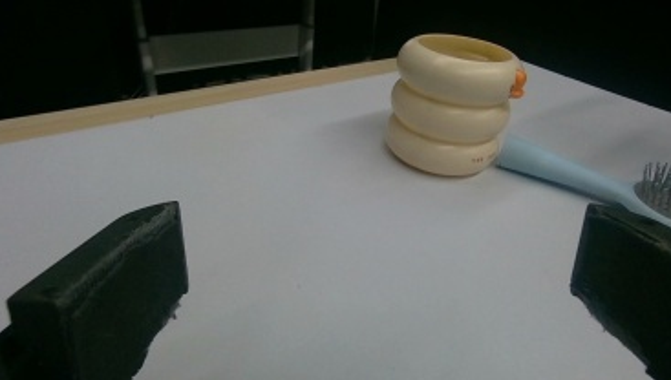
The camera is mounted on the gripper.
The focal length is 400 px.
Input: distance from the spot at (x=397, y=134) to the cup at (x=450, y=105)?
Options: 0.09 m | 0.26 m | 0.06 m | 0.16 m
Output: 0.06 m
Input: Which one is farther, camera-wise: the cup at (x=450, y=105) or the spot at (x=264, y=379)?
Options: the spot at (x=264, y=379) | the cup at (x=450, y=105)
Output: the cup at (x=450, y=105)
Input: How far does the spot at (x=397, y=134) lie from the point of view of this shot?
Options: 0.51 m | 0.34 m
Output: 0.34 m
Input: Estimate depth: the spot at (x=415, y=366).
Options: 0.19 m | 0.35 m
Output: 0.19 m
